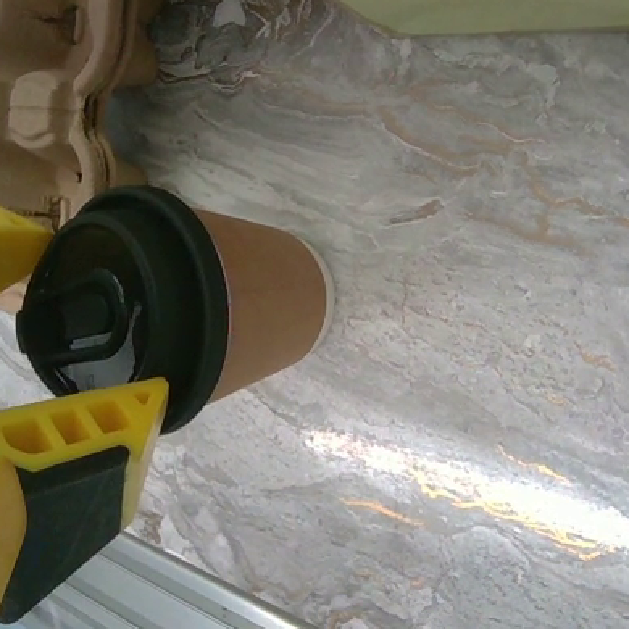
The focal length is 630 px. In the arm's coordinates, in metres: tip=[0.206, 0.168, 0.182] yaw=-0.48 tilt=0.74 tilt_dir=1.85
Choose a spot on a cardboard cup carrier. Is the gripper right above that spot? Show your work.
Cardboard cup carrier: at (50, 34)
Where the gripper would land: (571, 362)
Gap right in the image ≈ -0.263 m
Gap up in the image ≈ 0.176 m
Image right, in the arm's axes = (cos(yaw), sin(yaw)) = (cos(-0.48), sin(-0.48)) = (0.887, -0.462)
Image up, in the arm's axes = (-sin(yaw), cos(yaw)) = (0.462, 0.887)
Move = gap right × image right + gap up × image up = -0.263 × (0.887, -0.462) + 0.176 × (0.462, 0.887) = (-0.152, 0.278) m
New position = tip + move = (0.206, 0.168) + (-0.152, 0.278) = (0.054, 0.446) m
Length of the move = √((-0.152)² + 0.278²) = 0.317 m
Lined up (within 0.02 m)? 0.317 ≥ 0.02, so no
